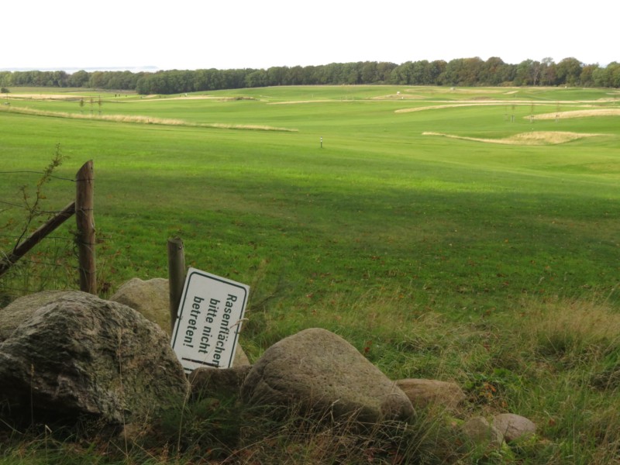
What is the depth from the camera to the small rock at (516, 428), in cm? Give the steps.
Edge pixels: (493, 427), (536, 427)
Physical size across the view ≈ 30.9 cm
Size in pixels = 536 - 493 = 43 px
Focal length ≈ 680 px
Distance from the camera = focal length * physical size / size in pixels = 680 * 30.9 / 43 = 488.7 cm
